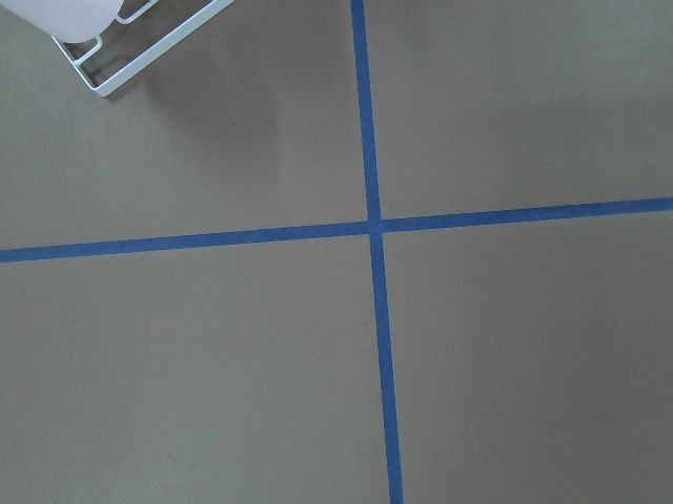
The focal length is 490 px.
pixel (440, 171) distance to camera (m): 0.373
Euclidean distance pixel (508, 481) to pixel (558, 261) (m): 0.167
estimated depth of pixel (80, 323) (m): 0.382
point-to-point distance pixel (80, 323)–pixel (440, 171) (m): 0.303
pixel (413, 158) depth (m): 0.374
depth reading for pixel (641, 252) (m): 0.363
